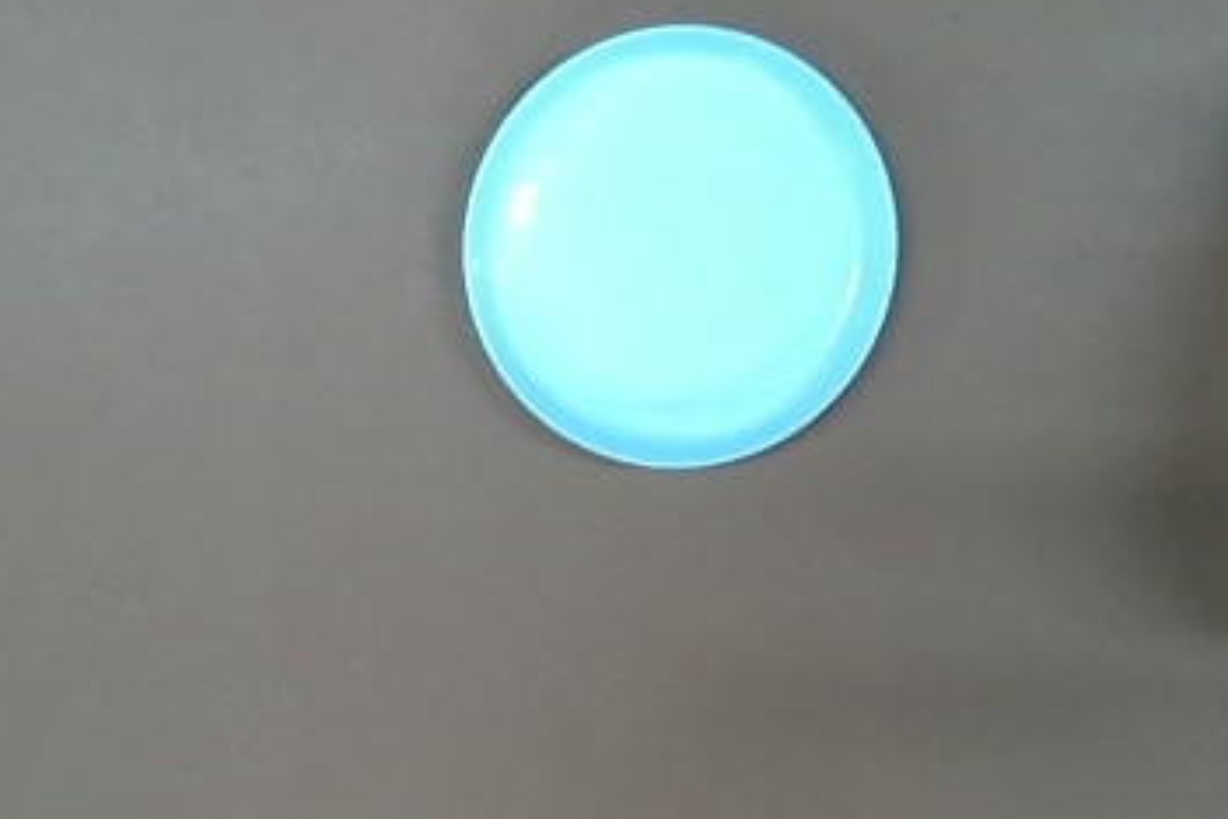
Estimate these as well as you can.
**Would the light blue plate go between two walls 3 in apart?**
No.

